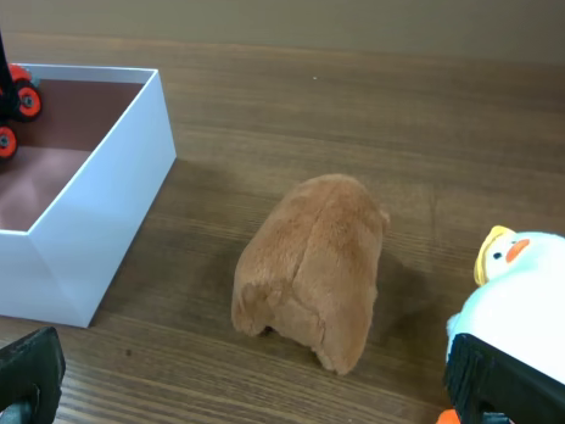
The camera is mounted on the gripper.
Relative to where the hand is now, is the white penguin-like toy left or right? -> right
Need the left-right offset of the brown plush wrt the fingertips. Give it in cm. Number only. Use signs: + is right. -> +2.1
How far ahead along the tool axis is the brown plush from the TCP (cm)? Number only. -> 8.9
How far forward along the gripper's axis does the white penguin-like toy sit relative to the gripper's fingertips (cm)? Number only. -> 6.3
